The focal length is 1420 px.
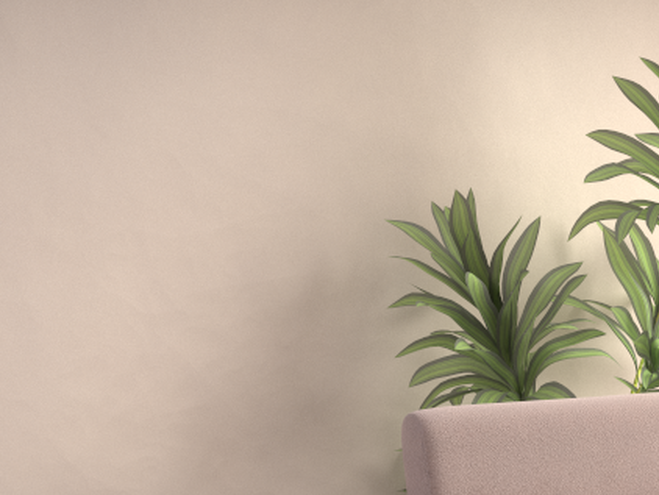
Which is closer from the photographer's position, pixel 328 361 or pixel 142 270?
pixel 142 270

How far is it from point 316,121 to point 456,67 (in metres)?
0.43

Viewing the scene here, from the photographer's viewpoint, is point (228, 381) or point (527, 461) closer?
point (527, 461)

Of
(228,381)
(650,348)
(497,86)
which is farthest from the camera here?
(497,86)

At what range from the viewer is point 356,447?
3.73m

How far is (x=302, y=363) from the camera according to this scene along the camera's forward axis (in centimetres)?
365

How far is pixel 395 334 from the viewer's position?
3768mm

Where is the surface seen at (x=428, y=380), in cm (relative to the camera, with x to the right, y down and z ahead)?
(25, 34, 361)

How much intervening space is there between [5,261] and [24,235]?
0.24 ft

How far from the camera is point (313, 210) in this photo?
365 centimetres

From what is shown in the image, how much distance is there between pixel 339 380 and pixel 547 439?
3.02 feet

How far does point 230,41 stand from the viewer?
11.6 ft

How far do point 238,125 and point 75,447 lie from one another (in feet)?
2.85

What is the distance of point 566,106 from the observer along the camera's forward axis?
13.0ft

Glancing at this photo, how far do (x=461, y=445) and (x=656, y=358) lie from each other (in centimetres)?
74

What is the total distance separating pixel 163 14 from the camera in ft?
11.4

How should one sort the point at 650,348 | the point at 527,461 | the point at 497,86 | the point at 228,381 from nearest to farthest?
the point at 527,461 → the point at 650,348 → the point at 228,381 → the point at 497,86

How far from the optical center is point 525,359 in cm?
343

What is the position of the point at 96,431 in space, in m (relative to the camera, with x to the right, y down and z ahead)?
(-0.56, 0.44, 3.41)

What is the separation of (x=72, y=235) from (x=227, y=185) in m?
0.40

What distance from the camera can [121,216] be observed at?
3432mm

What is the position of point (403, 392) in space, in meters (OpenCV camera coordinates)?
(0.20, 0.39, 3.78)

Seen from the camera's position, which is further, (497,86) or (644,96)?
(497,86)
